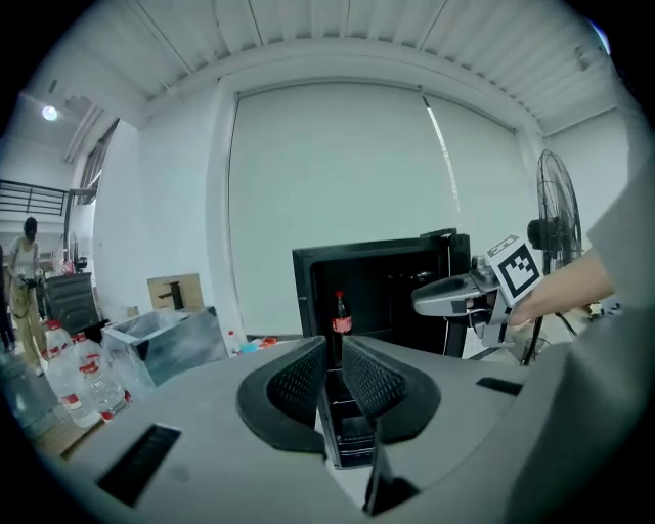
<question>Which one is less deep in the scene, the surface at (205, 345) or the surface at (378, 232)?</question>
<answer>the surface at (205, 345)</answer>
<question>How far does the camera sit from the surface at (438, 192)?</question>
<answer>96.6 centimeters</answer>
<question>What's the distance to the surface at (290, 304) from the camera position?</question>
<answer>102.2 centimeters</answer>
<question>How far is the surface at (308, 262) located from the surface at (255, 275)?</question>
<answer>82.2 centimeters</answer>
<question>How far is the surface at (205, 345) to the surface at (438, 192)?</question>
<answer>181.1 centimeters</answer>
<question>Which is nearer in depth, the surface at (255, 275) or the surface at (308, 262)?</question>
<answer>the surface at (308, 262)</answer>
